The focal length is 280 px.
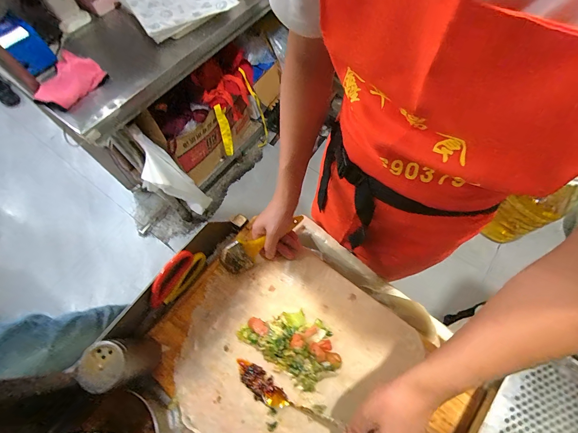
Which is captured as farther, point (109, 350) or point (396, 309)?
point (396, 309)

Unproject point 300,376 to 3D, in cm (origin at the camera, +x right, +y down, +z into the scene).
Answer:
(1.9, 26.2, 46.1)

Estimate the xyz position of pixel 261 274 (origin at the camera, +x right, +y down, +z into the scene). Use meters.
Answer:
(-0.052, 0.110, 0.535)

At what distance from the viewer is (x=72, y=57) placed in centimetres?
79.2

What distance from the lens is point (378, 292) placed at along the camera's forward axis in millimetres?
712

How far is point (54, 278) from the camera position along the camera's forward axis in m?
1.333

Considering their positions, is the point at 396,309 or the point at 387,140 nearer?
the point at 387,140

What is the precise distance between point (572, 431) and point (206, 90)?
52.93 inches

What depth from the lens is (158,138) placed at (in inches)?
40.27

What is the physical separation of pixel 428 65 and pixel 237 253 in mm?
409

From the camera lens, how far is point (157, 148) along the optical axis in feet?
3.295

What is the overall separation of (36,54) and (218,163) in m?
0.723

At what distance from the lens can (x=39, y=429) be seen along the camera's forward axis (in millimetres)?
376

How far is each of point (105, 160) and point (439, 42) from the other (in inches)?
53.88

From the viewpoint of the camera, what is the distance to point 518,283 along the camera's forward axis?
0.990 ft

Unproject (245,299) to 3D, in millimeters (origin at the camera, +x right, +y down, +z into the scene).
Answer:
(-80, 152, 520)

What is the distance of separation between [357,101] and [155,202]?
138.0 cm

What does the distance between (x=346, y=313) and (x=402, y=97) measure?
37.3cm

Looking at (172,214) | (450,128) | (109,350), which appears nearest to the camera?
(450,128)

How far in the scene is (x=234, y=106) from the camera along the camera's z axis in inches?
48.36

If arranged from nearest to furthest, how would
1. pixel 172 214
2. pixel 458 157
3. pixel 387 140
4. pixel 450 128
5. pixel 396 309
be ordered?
pixel 450 128
pixel 458 157
pixel 387 140
pixel 396 309
pixel 172 214

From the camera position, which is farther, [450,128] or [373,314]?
[373,314]

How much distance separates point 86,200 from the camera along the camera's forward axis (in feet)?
4.955
